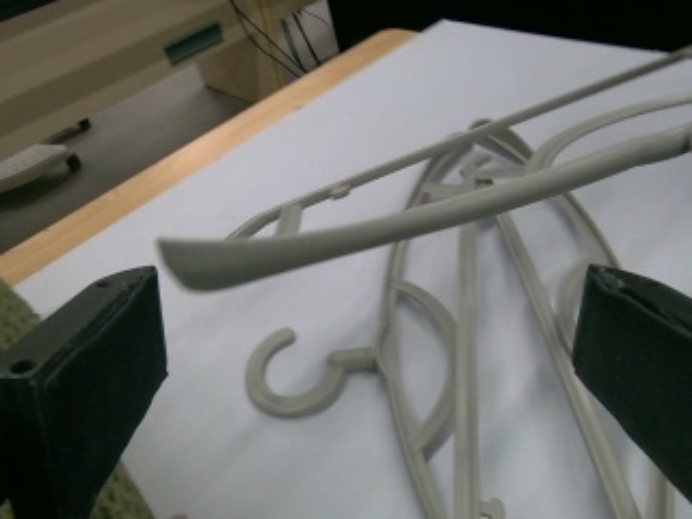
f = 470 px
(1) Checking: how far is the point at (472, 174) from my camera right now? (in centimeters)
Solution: 38.7 centimeters.
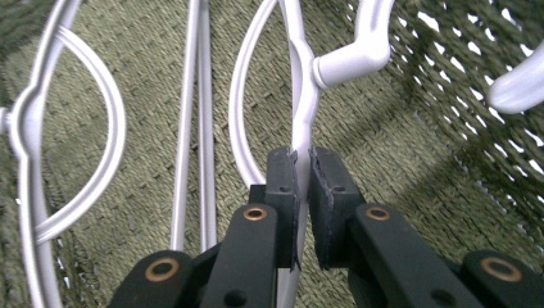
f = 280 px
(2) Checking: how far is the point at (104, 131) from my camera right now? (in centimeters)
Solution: 21.9 centimeters.
